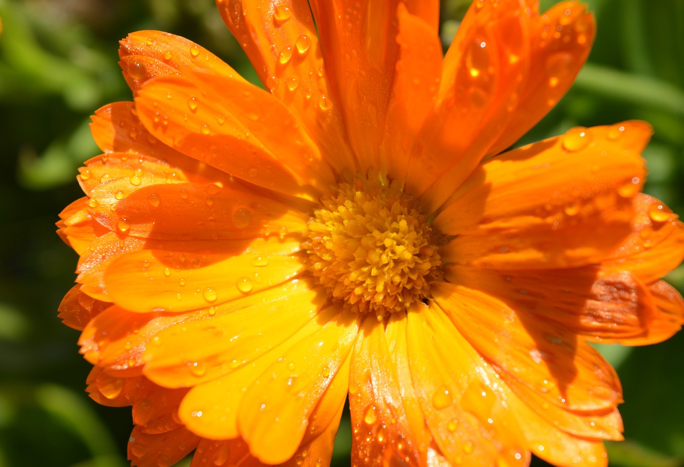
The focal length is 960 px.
Q1. How much distance lies between the flower disc florets at column 373, row 247 and the orange petal at column 193, row 208, point to point?
A1. It comes to 19 mm.

Q2. farther from camera: point column 668, row 38 or point column 465, row 309?
A2. Probably point column 668, row 38.

Q3. If I'm looking through this camera, how far away is the flower disc florets?
A3. It's roughly 101 mm from the lens.

Q4. distance camera the orange petal at column 193, row 208
A4. Looks like 99 mm.

Q5. Depth estimate for point column 92, row 350, please.
A5. The camera is 90 mm from point column 92, row 350.

